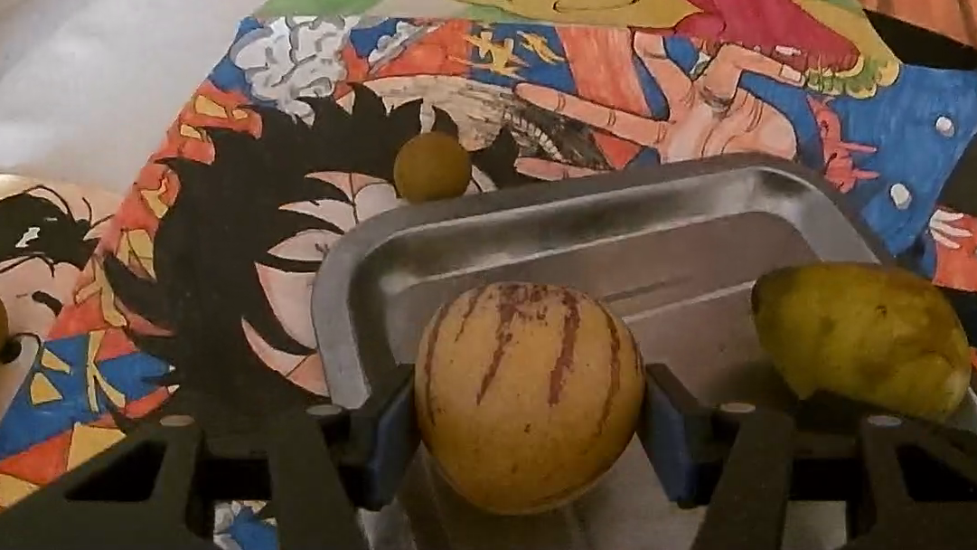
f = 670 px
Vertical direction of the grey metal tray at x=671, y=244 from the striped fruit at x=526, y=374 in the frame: up
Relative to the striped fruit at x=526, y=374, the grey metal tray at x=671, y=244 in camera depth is farther.
